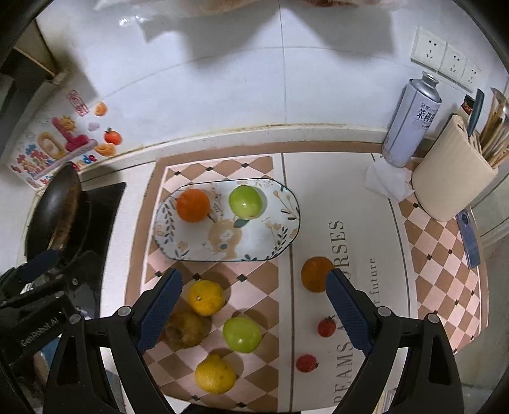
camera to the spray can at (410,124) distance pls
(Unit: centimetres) 26.6 centimetres
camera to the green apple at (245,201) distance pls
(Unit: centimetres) 32.1 centimetres
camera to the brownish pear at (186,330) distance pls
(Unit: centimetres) 24.1 centimetres
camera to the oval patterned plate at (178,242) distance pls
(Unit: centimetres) 35.2 centimetres
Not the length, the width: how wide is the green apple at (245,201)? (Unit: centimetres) 5.4 centimetres
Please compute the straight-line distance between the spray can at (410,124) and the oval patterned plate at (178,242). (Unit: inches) 20.5 inches
